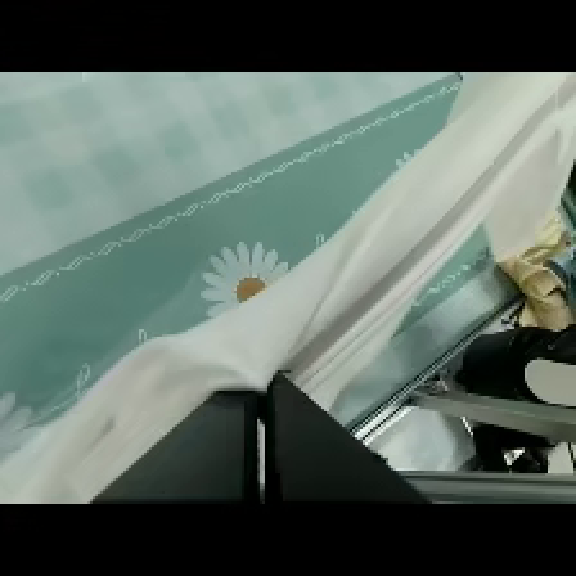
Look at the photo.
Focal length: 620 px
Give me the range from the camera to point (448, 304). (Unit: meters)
0.77 m

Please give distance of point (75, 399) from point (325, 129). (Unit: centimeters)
44 cm

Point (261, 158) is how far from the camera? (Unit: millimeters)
709 mm

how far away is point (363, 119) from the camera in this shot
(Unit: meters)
0.79 m

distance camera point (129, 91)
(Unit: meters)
0.66 m

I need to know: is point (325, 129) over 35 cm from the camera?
yes

